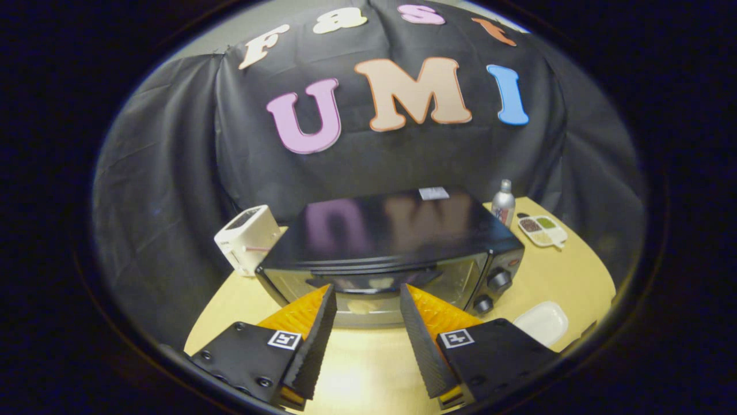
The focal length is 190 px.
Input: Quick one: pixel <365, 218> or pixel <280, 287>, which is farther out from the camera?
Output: Pixel <365, 218>.
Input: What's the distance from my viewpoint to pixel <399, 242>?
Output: Around 20.8 centimetres.
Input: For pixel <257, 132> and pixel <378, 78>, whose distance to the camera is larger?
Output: Pixel <257, 132>.
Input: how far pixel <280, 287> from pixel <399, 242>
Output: Around 16.3 centimetres.
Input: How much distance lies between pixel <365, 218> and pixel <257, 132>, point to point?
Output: Around 68.4 centimetres.
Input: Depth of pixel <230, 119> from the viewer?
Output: Around 55.6 centimetres.
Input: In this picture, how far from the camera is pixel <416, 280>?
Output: Around 16.7 centimetres.
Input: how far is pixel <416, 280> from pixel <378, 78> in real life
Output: Around 64.9 centimetres.
